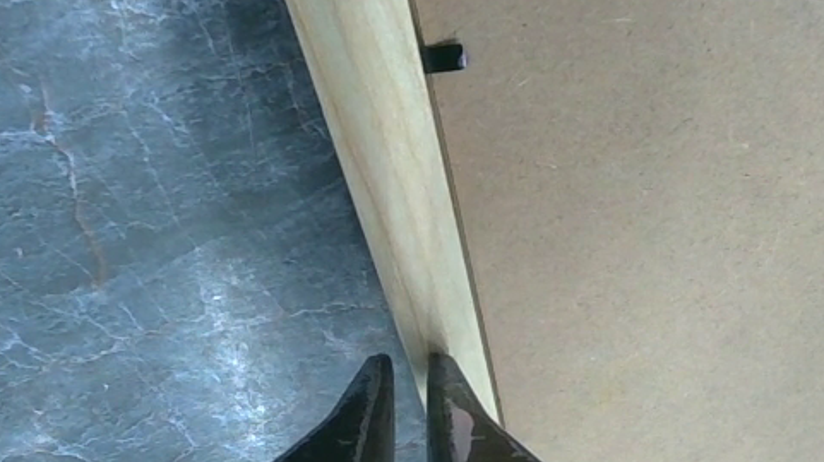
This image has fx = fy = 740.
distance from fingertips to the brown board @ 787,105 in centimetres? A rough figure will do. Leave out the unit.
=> 9
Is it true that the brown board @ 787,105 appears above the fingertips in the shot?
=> yes
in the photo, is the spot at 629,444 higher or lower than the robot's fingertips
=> lower
